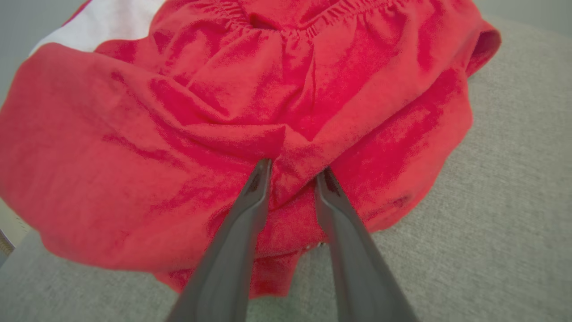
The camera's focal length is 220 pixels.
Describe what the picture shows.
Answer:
Two dark gripper fingers reach into a crumpled red piece of fabric with a gathered band, lying on a grey surface with something white at the upper left.
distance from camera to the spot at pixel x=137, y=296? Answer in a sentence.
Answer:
From where the picture was taken, the spot at pixel x=137, y=296 is about 4.2 inches away.
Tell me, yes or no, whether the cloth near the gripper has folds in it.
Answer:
Yes, it has folds.
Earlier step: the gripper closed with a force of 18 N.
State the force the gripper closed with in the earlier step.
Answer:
The gripper closed with a force of 18 N.
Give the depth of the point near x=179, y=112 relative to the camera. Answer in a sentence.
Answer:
Looking through the camera, the point near x=179, y=112 is about 4.5 inches away.
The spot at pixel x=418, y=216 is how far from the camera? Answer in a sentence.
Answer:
The distance between the lens and the spot at pixel x=418, y=216 is 4.4 inches.
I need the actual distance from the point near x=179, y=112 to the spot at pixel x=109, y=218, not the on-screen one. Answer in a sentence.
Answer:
The Euclidean distance from the point near x=179, y=112 to the spot at pixel x=109, y=218 measures 2.5 inches.
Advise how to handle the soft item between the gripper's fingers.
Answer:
Keep a firm grip on a fold of the fabric and lift it slowly so it doesn't slip or snag.
